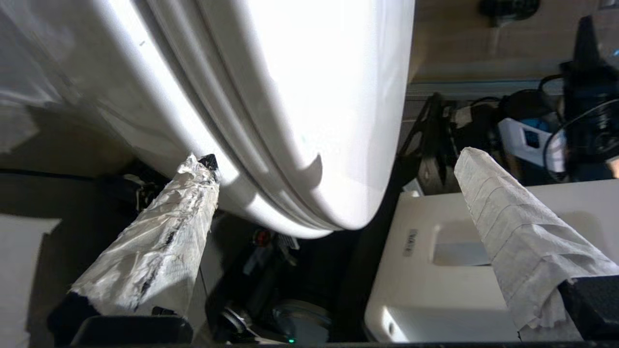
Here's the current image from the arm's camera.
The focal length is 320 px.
- Quick one: depth of the surface at (213, 267)? Use a full sentence.
- From where the picture was taken, the surface at (213, 267) is about 43.5 cm away.
- Give me the range from the camera to the surface at (439, 140). Use a full sentence.
- The depth of the surface at (439, 140) is 63.7 cm.
- At what distance from the camera does the surface at (594, 47) appear? Use a full sentence.
- Looking through the camera, the surface at (594, 47) is about 54.1 cm away.
- Quick one: depth of the surface at (127, 43)? Use a full sentence.
- The camera sees the surface at (127, 43) at a depth of 10.6 cm.
- Give the depth of the surface at (169, 82) relative to the camera. Use a full sentence.
- The distance between the lens and the surface at (169, 82) is 11.9 cm.
